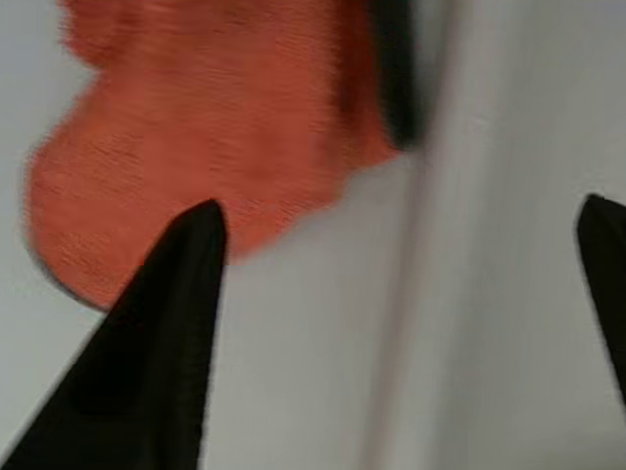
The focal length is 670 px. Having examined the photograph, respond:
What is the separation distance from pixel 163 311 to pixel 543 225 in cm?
19.3

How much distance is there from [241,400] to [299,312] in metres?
0.045

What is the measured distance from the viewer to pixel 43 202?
0.815ft

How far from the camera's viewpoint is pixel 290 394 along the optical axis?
0.271 meters

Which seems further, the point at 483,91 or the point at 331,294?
the point at 331,294

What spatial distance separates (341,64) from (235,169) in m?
0.046

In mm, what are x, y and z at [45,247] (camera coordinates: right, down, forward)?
(-100, 5, 257)

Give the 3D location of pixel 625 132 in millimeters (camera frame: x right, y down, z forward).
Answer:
(128, -42, 269)

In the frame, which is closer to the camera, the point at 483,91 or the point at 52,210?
the point at 483,91

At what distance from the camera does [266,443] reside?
0.275 m

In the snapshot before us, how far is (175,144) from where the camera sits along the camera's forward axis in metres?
0.208

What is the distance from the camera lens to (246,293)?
0.267 m

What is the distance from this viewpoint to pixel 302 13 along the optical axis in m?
0.196

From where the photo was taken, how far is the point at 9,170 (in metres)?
0.277

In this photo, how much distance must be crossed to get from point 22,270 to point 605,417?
0.813 feet

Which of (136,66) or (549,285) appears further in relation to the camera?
(549,285)

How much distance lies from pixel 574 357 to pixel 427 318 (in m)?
0.103

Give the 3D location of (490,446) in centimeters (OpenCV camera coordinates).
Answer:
(7.0, 8.3, 25.7)

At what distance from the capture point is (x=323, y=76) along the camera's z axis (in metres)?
0.202

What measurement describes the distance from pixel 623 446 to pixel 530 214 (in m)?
0.107

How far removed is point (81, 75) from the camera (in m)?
0.266
